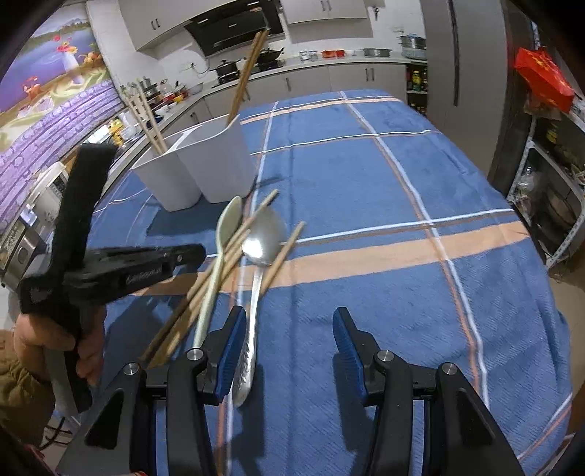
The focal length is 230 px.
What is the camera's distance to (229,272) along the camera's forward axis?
0.679 feet

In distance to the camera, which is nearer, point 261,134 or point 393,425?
point 393,425

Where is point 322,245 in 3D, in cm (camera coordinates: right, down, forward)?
(3.0, -0.7, 20.1)

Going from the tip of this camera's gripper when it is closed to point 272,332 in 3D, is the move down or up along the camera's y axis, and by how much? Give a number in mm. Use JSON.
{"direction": "down", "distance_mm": 23}

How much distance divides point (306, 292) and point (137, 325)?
7.19 inches

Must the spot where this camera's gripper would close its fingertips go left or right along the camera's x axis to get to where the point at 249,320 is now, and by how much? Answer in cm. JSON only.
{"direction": "left", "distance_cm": 3.3}

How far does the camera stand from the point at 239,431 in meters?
0.119

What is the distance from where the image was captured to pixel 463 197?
7.63 inches

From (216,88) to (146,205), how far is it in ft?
6.532

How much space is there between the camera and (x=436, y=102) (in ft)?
3.906

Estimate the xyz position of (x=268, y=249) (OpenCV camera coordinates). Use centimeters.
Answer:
(-1.8, -0.3, 20.5)

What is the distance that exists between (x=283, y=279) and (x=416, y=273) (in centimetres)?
11.2

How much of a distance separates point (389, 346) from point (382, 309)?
0.094 ft

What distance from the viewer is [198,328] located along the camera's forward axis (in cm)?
17.3

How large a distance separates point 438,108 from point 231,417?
2065 mm

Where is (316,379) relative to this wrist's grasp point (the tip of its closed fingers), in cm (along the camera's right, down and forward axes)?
(1.8, 4.9, 0.5)

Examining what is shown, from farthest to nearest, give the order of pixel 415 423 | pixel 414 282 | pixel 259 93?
pixel 259 93, pixel 414 282, pixel 415 423

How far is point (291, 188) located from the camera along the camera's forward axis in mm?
262

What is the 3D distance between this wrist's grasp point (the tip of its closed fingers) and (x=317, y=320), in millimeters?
39

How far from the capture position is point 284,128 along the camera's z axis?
1.280 ft

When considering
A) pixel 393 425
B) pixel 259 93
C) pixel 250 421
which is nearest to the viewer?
pixel 393 425

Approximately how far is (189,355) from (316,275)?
12.8 centimetres

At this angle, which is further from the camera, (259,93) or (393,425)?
(259,93)

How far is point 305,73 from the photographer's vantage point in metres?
1.534

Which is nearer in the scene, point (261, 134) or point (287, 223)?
point (287, 223)

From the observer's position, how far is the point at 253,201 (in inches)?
10.38

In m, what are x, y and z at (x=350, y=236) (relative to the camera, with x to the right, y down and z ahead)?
(0.057, -0.015, 0.199)
